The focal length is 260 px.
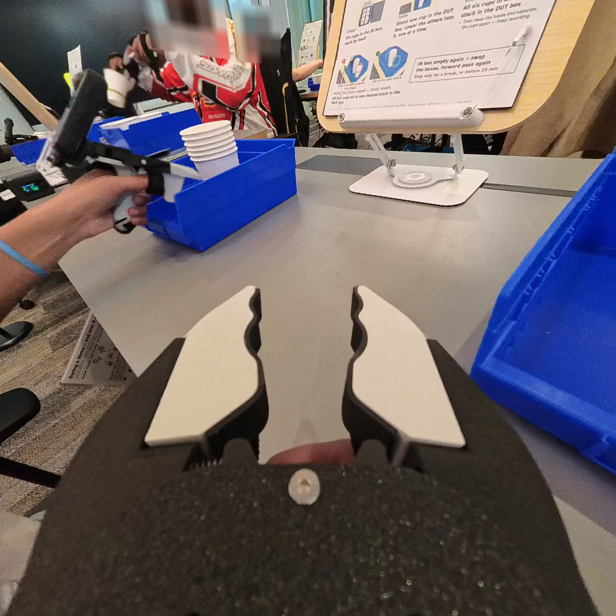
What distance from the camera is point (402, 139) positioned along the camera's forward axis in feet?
8.70

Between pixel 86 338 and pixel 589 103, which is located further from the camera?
pixel 589 103

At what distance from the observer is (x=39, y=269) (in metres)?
0.35

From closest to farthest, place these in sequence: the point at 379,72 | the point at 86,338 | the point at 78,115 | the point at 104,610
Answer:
the point at 104,610 → the point at 78,115 → the point at 379,72 → the point at 86,338

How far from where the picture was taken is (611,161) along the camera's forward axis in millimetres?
242

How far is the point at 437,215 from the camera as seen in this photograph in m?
0.41

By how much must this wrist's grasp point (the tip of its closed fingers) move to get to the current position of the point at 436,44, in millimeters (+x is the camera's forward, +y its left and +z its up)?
(199, -171, 340)

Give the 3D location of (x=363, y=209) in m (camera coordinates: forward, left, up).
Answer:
(0.470, -0.101, 0.179)

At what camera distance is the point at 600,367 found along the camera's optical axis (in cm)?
20.2

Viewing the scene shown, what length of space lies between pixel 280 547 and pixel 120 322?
387 millimetres

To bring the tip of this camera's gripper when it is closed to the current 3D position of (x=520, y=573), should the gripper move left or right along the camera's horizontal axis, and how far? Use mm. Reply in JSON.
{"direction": "right", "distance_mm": 33}

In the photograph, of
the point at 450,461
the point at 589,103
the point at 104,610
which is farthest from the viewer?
the point at 589,103

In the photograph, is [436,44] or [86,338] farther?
[86,338]

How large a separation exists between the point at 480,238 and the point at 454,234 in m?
0.03

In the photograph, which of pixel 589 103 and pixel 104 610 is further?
pixel 589 103

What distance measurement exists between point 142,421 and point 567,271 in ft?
1.30

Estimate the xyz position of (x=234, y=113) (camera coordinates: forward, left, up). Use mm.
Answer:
(1248, 356, 941)

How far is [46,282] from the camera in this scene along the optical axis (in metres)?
2.07

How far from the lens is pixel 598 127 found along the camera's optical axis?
119.9 centimetres

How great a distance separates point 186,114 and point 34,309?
186.5 centimetres

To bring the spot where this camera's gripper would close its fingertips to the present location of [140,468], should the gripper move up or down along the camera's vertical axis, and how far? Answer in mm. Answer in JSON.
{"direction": "down", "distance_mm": 44}

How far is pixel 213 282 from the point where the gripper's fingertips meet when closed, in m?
0.27

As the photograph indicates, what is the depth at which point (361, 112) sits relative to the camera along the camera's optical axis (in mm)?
416

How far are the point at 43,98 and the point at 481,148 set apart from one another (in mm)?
4116

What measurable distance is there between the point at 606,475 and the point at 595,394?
58 millimetres

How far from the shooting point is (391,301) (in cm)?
29.3

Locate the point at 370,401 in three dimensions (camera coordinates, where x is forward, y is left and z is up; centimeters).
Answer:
(7.0, -1.7, -2.5)
